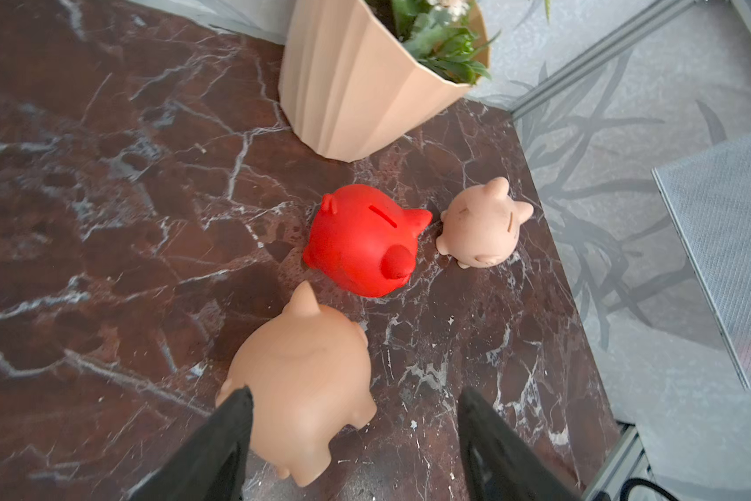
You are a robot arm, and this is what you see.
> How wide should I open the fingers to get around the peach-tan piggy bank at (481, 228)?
10.7 centimeters.
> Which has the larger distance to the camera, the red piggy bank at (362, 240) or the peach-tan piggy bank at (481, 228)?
The peach-tan piggy bank.
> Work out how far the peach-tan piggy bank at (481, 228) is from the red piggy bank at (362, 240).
20.8 centimeters.
